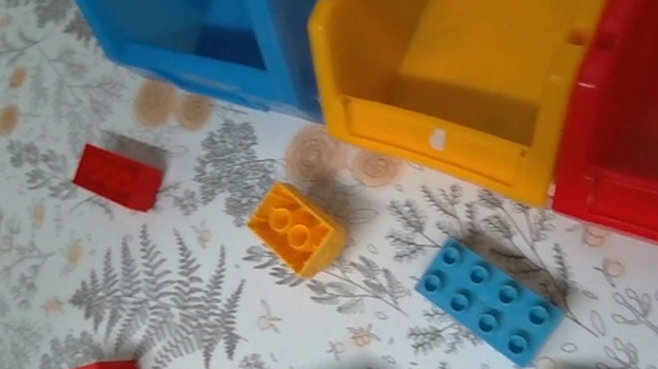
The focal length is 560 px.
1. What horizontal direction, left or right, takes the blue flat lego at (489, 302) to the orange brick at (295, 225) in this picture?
Left.
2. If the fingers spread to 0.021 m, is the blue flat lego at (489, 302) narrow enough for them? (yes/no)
No.
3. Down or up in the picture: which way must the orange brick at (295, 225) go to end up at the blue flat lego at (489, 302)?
Down.
